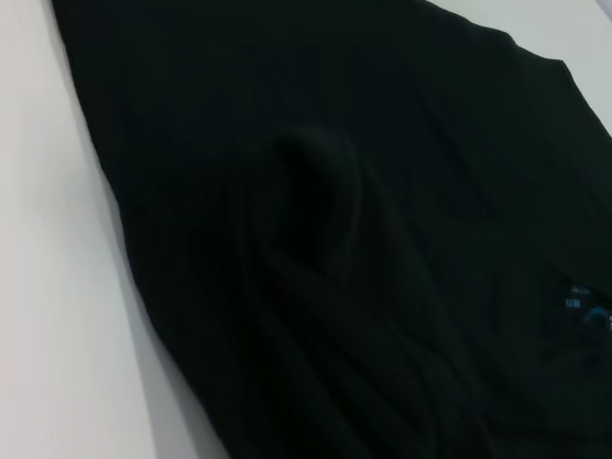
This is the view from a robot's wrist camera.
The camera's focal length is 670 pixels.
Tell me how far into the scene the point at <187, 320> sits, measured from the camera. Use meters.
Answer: The camera is 0.215 meters from the point at <187, 320>.
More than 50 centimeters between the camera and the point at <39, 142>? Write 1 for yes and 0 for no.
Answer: 0
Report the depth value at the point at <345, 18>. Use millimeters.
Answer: Approximately 430 millimeters.
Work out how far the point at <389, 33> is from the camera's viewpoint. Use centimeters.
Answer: About 45.6 centimeters.
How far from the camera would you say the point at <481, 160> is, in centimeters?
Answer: I'd estimate 42.3 centimeters.
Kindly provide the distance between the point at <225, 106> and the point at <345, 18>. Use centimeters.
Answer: The distance is about 16.8 centimeters.
